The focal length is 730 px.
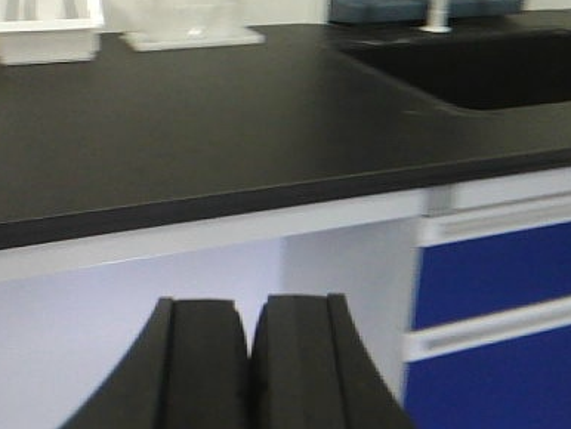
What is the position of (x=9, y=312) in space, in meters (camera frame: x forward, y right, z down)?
(1.010, -0.380, 0.135)

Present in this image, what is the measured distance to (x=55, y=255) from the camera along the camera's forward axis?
601 millimetres

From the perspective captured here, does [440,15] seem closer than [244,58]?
No

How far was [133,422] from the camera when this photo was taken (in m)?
0.09

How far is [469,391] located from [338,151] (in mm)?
352

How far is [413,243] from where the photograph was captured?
807mm

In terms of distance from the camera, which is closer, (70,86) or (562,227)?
(562,227)

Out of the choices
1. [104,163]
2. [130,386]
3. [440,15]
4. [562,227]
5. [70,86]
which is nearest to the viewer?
[130,386]

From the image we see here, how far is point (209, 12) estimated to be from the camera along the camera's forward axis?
1183 mm

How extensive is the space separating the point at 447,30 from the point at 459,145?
0.63m

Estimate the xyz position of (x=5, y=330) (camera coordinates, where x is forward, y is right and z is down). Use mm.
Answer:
(1011, -385, 159)

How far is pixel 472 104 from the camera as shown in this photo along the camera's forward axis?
138.2 centimetres

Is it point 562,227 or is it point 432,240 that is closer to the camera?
point 432,240

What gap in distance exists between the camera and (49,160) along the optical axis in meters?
0.71

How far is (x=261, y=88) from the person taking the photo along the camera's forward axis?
97.4 cm

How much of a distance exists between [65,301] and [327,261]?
0.38 metres

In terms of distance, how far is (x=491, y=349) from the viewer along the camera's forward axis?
90.0 centimetres

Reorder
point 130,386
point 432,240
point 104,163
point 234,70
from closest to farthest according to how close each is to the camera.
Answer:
point 130,386, point 104,163, point 432,240, point 234,70

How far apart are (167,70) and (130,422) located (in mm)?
983

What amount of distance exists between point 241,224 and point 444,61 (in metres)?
0.78

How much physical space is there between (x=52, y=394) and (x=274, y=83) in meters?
0.56

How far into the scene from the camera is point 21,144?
74.5 cm

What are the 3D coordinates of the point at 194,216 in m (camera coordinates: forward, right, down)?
(0.636, -0.079, 0.002)
